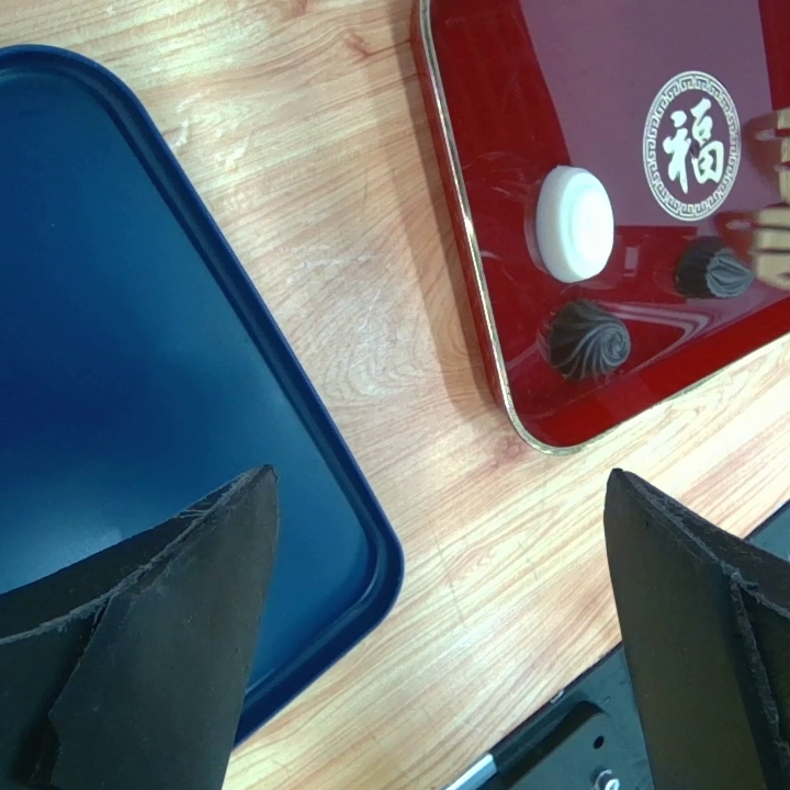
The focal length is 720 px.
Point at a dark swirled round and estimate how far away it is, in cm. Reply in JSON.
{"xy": [588, 341], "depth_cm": 25.0}
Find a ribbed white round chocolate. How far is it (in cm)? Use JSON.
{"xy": [573, 201], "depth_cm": 24.0}
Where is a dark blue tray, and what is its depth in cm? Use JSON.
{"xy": [18, 371], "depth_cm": 17.6}
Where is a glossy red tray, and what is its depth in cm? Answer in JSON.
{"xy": [549, 72], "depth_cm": 23.7}
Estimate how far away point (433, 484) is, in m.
0.249
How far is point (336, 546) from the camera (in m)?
0.231
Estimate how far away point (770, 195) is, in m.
0.307
